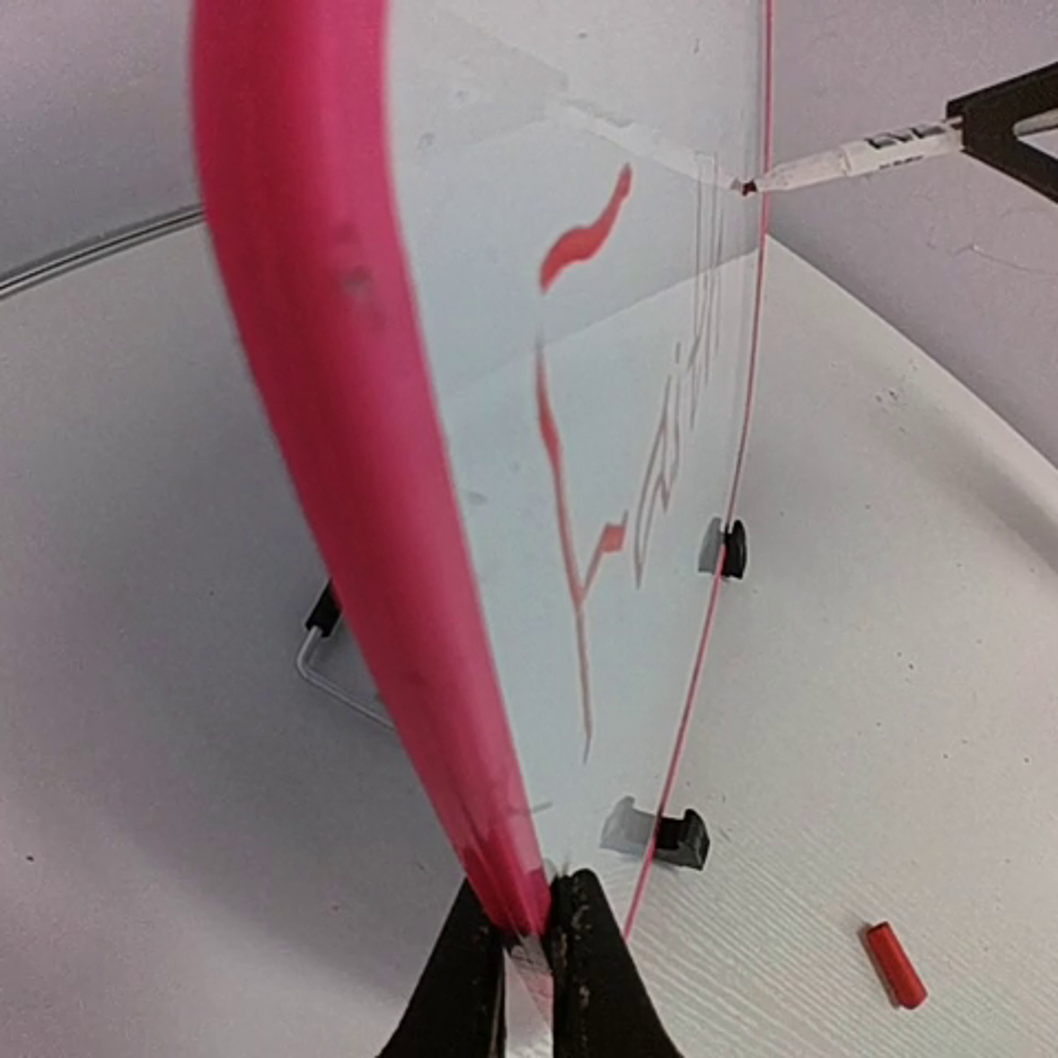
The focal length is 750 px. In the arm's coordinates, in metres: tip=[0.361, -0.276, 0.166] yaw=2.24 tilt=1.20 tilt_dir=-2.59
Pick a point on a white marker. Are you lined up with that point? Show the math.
White marker: pixel (867, 155)
Going straight down, the gripper lands at: (388, 992)
Gap right in the picture ~ 0.082 m
Gap up in the picture ~ 0.181 m
Picture right, in the arm's axes = (cos(yaw), sin(yaw)) = (cos(2.24), sin(2.24)) = (-0.620, 0.784)
Picture up, in the arm's axes = (-sin(yaw), cos(yaw)) = (-0.784, -0.620)
Move = gap right * picture right + gap up * picture up = 0.082 * (-0.620, 0.784) + 0.181 * (-0.784, -0.620) = (-0.193, -0.048) m
Target = tip + move = (0.361, -0.276) + (-0.193, -0.048) = (0.168, -0.324) m
Distance to move = sqrt((-0.193)**2 + (-0.048)**2) = 0.199 m
Lined up (within 0.02 m)? 0.199 >= 0.02, so no
